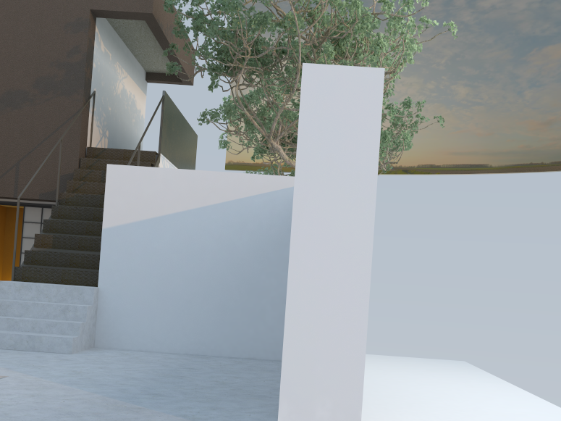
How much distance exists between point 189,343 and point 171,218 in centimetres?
153

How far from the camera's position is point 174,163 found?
1177 cm

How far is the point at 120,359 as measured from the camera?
22.3 ft

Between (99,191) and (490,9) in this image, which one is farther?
(490,9)

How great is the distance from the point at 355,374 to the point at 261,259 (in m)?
4.19

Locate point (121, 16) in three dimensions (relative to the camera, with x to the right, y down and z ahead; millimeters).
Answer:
(-2527, -3077, 10638)

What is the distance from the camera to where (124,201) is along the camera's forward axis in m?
7.92

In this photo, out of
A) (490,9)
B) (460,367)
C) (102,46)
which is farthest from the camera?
(490,9)

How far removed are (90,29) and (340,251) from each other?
8.16 m

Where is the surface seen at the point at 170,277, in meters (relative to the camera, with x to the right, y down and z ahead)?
(-1.34, 0.81, 7.79)

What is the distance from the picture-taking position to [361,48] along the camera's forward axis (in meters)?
9.97

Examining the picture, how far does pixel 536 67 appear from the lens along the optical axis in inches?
766

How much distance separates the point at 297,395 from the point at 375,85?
1872 mm

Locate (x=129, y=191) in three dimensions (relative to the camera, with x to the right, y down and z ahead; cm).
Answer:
(-185, -22, 793)

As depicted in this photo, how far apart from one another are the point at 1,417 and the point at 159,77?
10870mm

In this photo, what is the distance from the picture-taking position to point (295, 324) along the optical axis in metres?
3.70

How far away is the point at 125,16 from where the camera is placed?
10628 mm

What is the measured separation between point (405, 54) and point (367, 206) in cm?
542

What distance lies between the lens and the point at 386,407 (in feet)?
29.5

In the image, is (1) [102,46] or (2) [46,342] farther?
(1) [102,46]

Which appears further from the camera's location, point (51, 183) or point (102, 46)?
point (102, 46)

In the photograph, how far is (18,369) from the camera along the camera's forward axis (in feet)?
18.8

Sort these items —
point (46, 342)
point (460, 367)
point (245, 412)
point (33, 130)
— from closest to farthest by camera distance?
point (245, 412)
point (46, 342)
point (33, 130)
point (460, 367)
